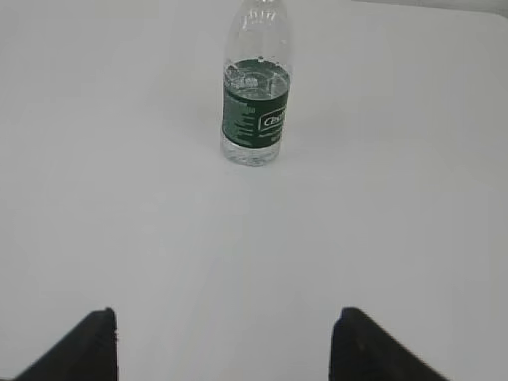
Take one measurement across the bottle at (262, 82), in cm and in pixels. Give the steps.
Real span ≈ 5.7 cm
Edges: (223, 81), (290, 83)
Span in pixels = sqrt((290 - 223)^2 + (83 - 81)^2) = 67 px
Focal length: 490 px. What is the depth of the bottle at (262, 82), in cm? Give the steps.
Depth = focal length * real span / span in pixels = 490 * 5.7 / 67 = 41.7 cm
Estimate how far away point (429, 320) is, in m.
0.38
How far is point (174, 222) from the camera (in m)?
0.43
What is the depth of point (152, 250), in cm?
40.9
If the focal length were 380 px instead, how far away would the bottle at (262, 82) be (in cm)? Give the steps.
Depth = focal length * real span / span in pixels = 380 * 5.7 / 67 = 32.3 cm
